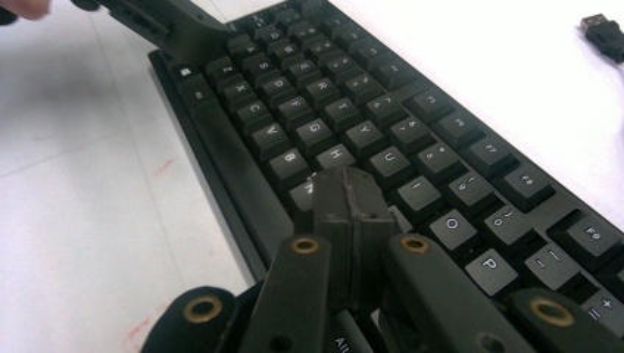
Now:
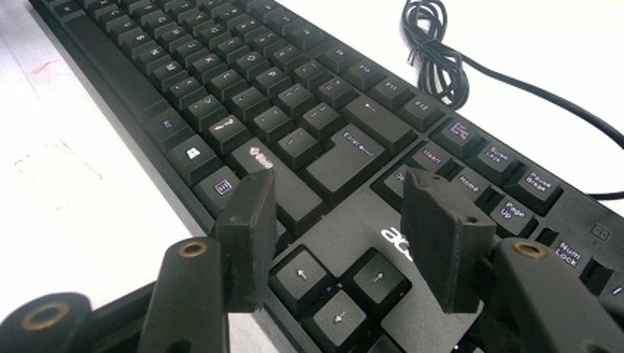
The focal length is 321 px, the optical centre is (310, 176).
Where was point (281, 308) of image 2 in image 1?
out of view
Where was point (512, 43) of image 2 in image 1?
out of view
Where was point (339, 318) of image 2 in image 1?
out of view
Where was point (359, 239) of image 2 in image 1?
out of view
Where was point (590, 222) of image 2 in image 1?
out of view
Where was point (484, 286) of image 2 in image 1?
on the gripper
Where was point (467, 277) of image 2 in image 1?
on the gripper
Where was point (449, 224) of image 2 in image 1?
on the gripper
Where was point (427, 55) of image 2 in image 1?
out of view
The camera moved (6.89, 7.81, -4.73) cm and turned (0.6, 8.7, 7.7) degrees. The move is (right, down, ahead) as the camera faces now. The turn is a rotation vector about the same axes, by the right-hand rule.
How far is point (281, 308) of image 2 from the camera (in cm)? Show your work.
Match in image 1: out of view, so can't triangulate
Estimated depth ~ 10.9 cm
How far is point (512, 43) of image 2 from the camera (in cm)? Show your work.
Match in image 1: out of view, so can't triangulate
Estimated depth ~ 23.2 cm
